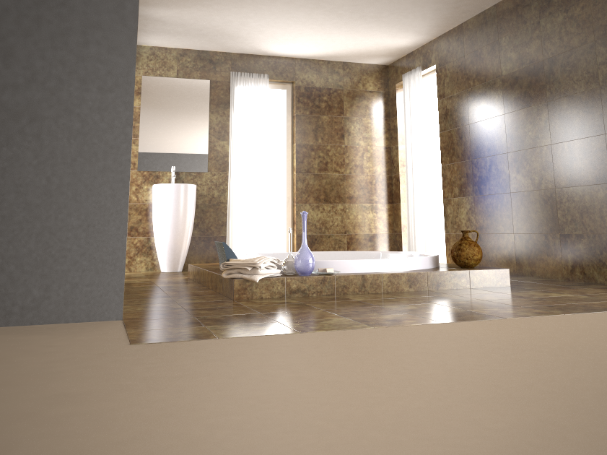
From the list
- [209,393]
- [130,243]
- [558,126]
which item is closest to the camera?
[209,393]

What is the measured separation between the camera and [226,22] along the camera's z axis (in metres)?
6.10

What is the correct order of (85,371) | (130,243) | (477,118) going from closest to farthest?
(85,371) < (477,118) < (130,243)

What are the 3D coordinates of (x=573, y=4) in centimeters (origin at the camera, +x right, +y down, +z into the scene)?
(215, -174, 466)

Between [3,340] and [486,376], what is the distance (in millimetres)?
1880

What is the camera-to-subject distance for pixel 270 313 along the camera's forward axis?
3359mm

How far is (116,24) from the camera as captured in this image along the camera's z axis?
3.16m

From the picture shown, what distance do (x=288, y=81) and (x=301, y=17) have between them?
1.53 meters

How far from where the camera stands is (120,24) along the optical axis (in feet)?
10.4

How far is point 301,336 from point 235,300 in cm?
141

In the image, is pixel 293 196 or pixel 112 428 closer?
pixel 112 428

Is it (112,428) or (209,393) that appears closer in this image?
(112,428)

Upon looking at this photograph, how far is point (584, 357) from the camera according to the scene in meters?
2.14

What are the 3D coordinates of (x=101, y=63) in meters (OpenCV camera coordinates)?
(-1.05, -0.84, 3.15)

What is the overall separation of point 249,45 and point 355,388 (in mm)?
5754

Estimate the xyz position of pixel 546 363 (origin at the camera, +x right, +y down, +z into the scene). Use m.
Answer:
(0.76, 0.41, 2.06)

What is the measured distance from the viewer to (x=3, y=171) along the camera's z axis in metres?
3.02

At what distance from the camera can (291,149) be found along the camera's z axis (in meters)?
7.59

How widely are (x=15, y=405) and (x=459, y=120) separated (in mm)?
5404

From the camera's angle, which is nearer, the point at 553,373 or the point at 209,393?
the point at 209,393

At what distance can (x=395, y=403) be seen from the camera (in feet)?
5.38

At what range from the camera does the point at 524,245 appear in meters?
5.48

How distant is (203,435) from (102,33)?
7.81ft
